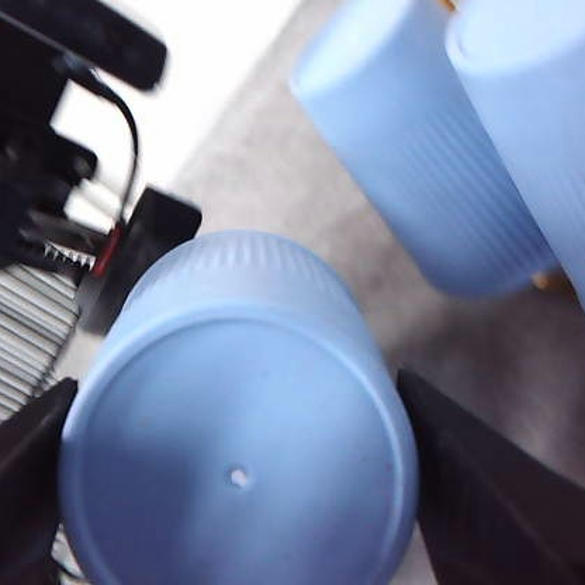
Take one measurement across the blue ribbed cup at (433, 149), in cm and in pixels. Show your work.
Real size ≈ 13.0 cm
Edges: (340, 9), (523, 284)
Size in the image = √((523 − 340)² + (284 − 9)²) = 330 px
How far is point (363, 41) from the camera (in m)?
0.22
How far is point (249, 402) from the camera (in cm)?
10.1
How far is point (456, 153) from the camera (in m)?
0.22
